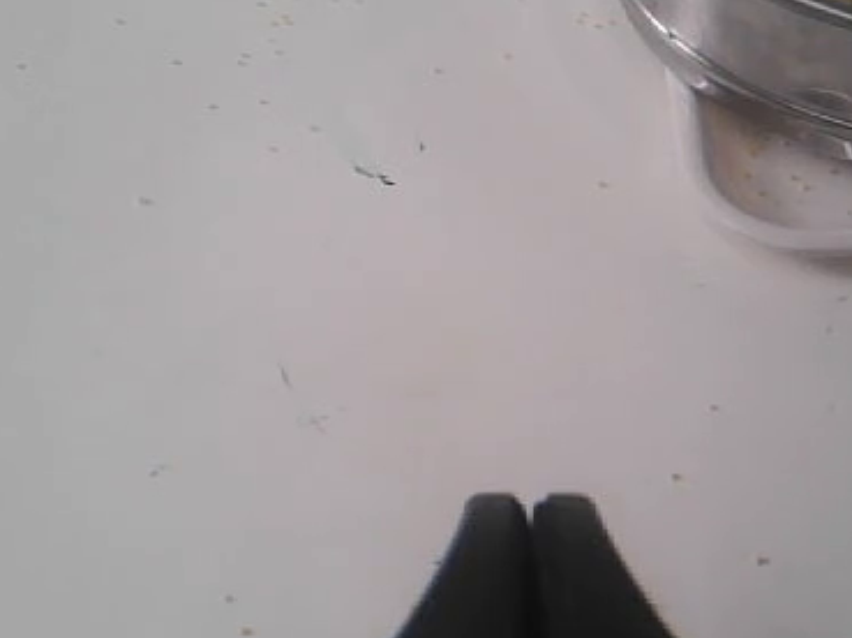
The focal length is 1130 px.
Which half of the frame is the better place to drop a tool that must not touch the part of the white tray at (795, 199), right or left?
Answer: Left
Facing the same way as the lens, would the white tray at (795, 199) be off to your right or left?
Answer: Right
